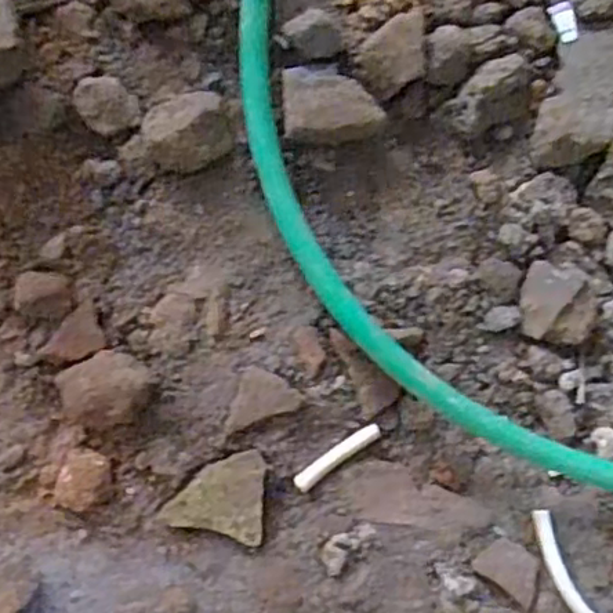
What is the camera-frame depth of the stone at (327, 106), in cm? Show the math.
Edge pixels: (282, 115), (387, 115)
Physical size across the line of sight ≈ 7.1 cm
Size in the image = 387 − 282 = 105 px
Focal length ≈ 800 px
Depth = focal length × physical size / size in the image = 800 × 7.1 / 105 = 54.1 cm
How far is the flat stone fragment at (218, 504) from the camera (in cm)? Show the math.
Edge pixels: (157, 513), (263, 513)
Physical size across the line of sight ≈ 7.2 cm
Size in the image = 263 − 157 = 106 px
Depth = focal length × physical size / size in the image = 800 × 7.2 / 106 = 54.3 cm
